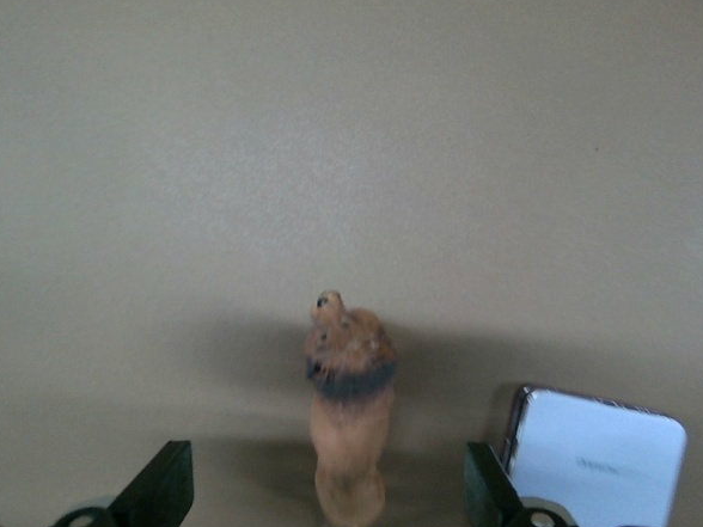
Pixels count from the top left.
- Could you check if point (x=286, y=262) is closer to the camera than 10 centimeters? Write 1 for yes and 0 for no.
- 0
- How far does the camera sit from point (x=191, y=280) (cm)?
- About 21.7 centimeters.
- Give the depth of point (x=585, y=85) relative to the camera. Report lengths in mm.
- About 219 millimeters.
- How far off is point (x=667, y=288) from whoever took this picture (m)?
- About 0.219 meters.
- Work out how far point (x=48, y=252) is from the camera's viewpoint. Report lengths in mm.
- About 216 millimeters.
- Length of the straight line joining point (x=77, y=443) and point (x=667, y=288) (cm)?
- About 29.2 centimeters.
